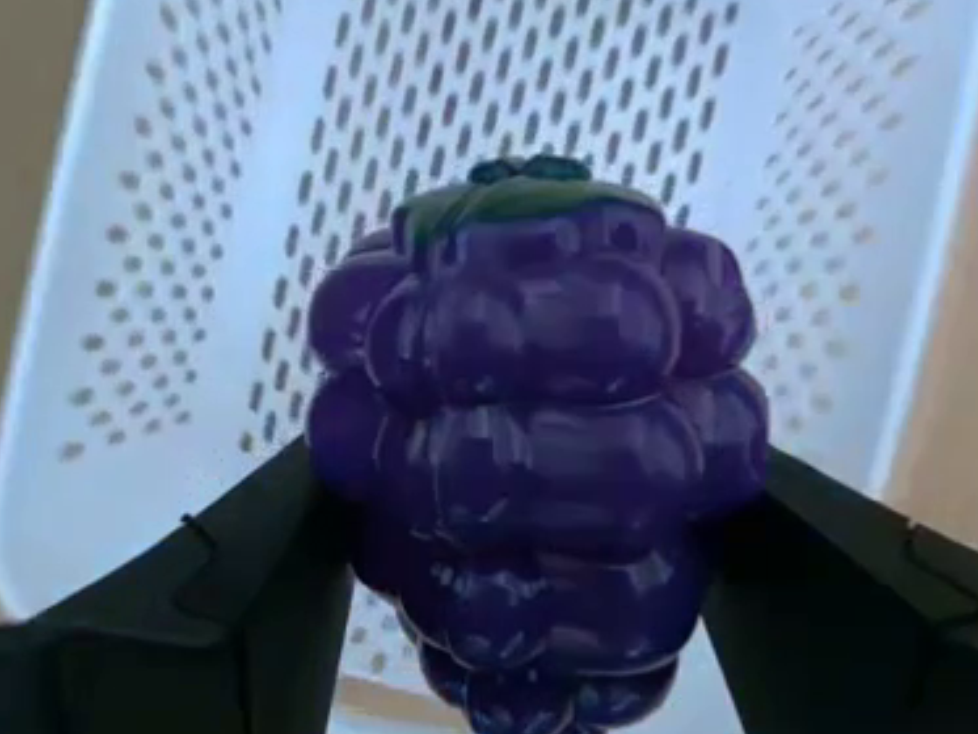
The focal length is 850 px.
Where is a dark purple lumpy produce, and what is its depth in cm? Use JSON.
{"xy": [538, 415], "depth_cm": 7.7}
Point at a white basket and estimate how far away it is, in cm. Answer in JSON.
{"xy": [688, 3], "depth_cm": 21.8}
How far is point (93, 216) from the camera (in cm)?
15.4
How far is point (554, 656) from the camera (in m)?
0.082
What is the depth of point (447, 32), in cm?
22.1
